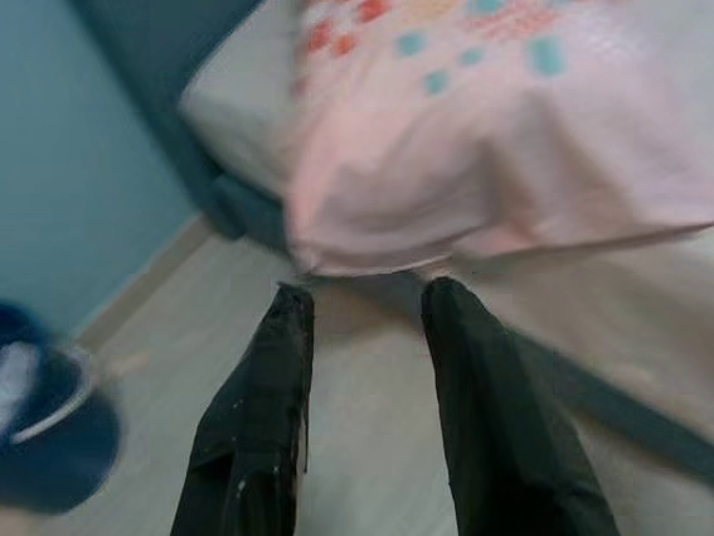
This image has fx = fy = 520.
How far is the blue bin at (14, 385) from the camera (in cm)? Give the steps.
True size: about 30.9 cm
Endpoints: (14, 307), (14, 506)
Size in the image = 506 - 307 = 199 px
Distance = focal length * true size / size in the image = 520 * 30.9 / 199 = 80.7 cm
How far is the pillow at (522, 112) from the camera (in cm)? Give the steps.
True size: about 32.7 cm
Endpoints: (299, 112), (681, 112)
Size in the image = 681 - 299 = 382 px
Distance = focal length * true size / size in the image = 520 * 32.7 / 382 = 44.5 cm
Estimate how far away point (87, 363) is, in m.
0.870
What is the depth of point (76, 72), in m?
0.829
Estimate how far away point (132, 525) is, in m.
0.850
